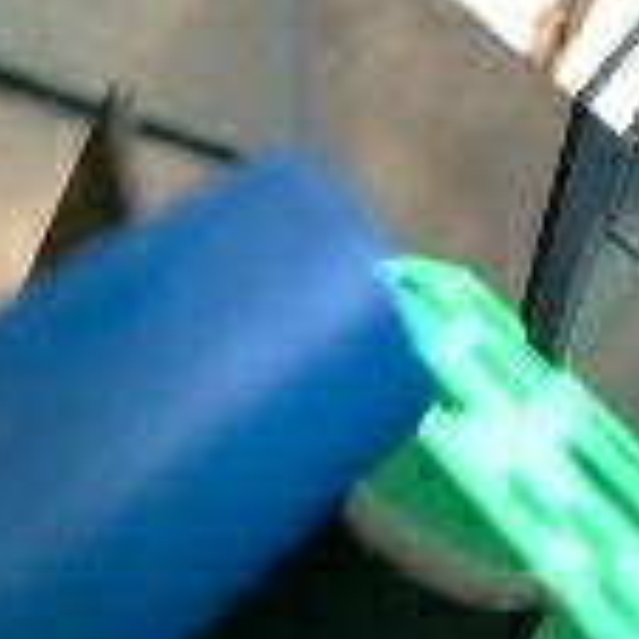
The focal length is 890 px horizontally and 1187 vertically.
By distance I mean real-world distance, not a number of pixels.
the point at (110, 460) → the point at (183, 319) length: 2.1 cm.
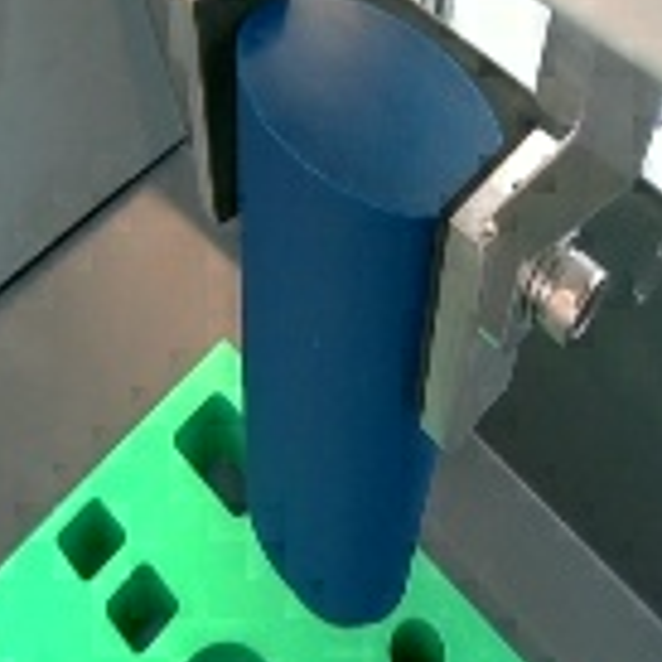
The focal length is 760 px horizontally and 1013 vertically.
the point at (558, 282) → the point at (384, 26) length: 5.6 cm.
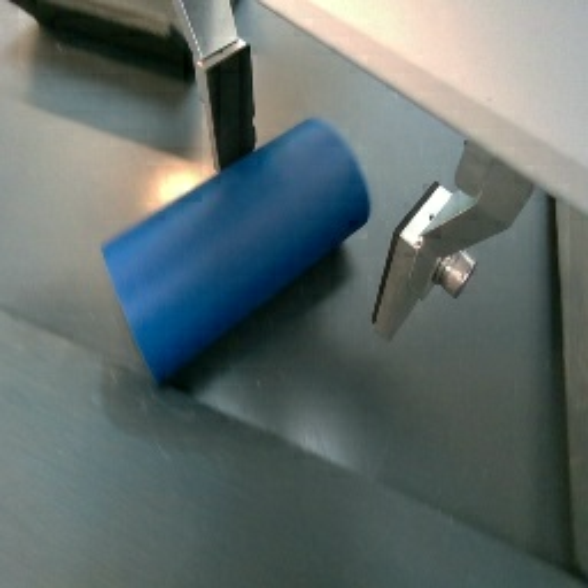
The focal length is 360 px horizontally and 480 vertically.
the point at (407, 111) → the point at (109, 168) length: 17.1 cm.
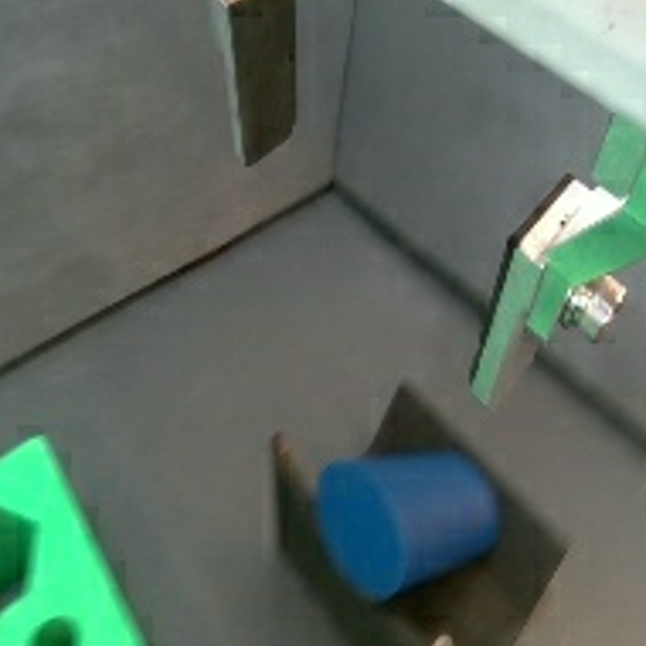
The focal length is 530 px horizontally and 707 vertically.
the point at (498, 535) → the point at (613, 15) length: 26.5 cm.
